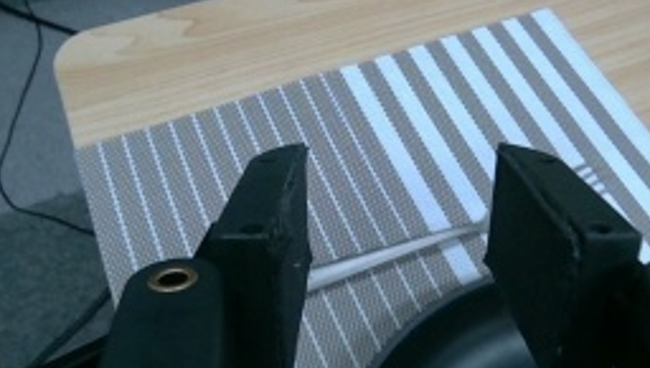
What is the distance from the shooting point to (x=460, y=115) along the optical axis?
0.314 metres

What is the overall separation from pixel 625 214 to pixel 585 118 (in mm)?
64

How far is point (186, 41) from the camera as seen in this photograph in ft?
1.116

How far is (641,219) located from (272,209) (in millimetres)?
262

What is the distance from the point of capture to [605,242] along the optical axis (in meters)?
0.073

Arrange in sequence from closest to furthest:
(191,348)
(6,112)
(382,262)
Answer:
1. (191,348)
2. (382,262)
3. (6,112)

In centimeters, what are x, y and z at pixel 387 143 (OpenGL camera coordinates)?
(3.5, 2.2, -30.4)

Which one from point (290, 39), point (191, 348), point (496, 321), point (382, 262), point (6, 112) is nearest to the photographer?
point (191, 348)

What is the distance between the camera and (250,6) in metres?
0.356

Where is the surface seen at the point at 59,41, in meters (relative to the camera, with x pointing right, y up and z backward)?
(-0.554, 0.297, -1.217)

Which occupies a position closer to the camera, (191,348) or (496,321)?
(191,348)

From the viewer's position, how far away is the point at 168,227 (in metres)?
0.279

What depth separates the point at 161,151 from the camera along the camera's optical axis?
0.989ft

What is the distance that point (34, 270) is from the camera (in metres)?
0.954

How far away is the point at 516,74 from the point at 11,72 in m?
1.139

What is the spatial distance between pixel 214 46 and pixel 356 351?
199 millimetres

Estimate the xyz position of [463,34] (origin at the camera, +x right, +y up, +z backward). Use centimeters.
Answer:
(8.8, 9.4, -34.5)

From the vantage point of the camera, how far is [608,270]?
0.244 ft

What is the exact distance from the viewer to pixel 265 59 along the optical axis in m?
0.334

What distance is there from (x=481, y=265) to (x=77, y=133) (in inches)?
8.79

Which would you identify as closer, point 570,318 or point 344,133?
point 570,318

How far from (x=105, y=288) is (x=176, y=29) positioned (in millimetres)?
705

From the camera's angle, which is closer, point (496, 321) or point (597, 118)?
point (496, 321)
